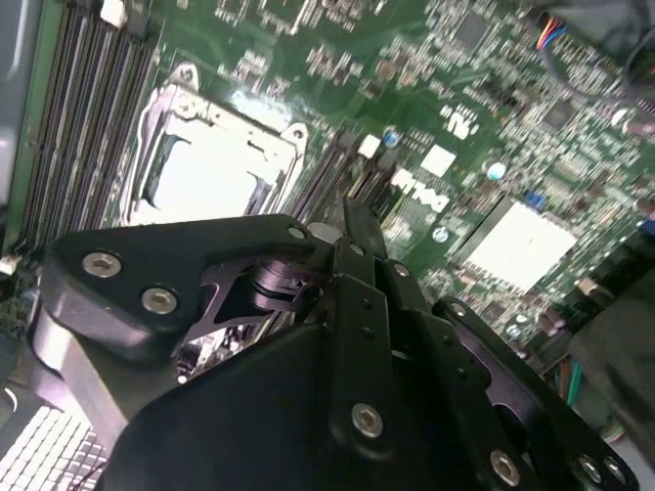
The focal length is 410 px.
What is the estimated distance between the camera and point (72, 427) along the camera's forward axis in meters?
0.241

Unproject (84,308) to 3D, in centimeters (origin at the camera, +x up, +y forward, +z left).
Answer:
(-1.1, 6.6, 4.0)

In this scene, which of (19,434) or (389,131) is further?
(19,434)

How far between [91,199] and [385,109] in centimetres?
15.8

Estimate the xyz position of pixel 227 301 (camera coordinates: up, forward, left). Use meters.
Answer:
(-0.016, 0.108, 0.026)

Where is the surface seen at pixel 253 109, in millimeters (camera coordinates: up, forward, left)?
(62, 188, 34)

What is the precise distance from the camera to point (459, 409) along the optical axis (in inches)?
2.97

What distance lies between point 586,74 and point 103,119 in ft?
0.729

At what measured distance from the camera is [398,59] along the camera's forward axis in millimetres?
177

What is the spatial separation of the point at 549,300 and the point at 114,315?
24.6cm

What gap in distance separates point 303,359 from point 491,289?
19.0 centimetres

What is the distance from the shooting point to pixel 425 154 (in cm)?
19.9

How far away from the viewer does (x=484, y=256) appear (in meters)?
0.218

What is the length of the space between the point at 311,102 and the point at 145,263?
131 mm

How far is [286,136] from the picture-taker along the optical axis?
0.635 ft

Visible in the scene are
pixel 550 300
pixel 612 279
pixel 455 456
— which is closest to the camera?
pixel 455 456

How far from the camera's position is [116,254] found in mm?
77

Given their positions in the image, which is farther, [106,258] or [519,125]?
[519,125]

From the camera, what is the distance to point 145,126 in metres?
0.190

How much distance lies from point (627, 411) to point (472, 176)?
0.130m

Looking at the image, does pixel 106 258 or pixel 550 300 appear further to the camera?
pixel 550 300

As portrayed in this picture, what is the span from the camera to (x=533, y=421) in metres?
0.096

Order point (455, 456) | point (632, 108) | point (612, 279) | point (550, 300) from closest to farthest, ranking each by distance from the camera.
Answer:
point (455, 456) < point (632, 108) < point (612, 279) < point (550, 300)
